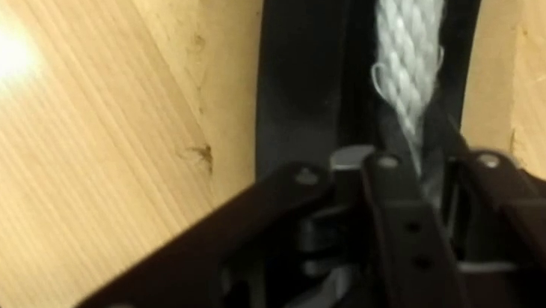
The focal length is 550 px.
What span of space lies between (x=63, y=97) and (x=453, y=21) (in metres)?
0.160

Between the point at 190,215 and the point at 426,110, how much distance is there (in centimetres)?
13.2

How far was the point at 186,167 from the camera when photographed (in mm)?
245

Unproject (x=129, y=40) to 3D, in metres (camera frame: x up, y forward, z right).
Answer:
(0.047, 0.227, -0.058)

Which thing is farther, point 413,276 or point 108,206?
point 108,206

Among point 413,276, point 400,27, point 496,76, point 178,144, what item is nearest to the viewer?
point 413,276

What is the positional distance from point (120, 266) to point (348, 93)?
0.152 metres

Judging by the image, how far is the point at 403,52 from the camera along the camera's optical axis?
14.8 centimetres

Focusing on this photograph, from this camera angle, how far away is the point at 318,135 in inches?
6.40

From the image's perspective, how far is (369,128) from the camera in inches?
6.21

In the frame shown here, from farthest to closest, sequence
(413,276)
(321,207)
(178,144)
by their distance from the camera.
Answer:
(178,144) → (321,207) → (413,276)

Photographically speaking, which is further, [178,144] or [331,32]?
[178,144]

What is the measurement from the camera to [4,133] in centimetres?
23.9

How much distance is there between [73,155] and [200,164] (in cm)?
5.3

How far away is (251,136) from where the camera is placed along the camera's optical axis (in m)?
0.188

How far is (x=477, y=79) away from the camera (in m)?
0.170

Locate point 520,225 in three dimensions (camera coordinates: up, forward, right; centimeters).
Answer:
(-1.3, 9.5, 4.4)

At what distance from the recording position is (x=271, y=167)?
0.174m

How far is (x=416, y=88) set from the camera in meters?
0.151

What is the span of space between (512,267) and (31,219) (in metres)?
0.215

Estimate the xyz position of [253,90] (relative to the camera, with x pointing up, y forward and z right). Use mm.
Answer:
(21, 183, -6)

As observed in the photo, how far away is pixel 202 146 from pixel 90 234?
6.5 cm

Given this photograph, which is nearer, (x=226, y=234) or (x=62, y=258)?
(x=226, y=234)
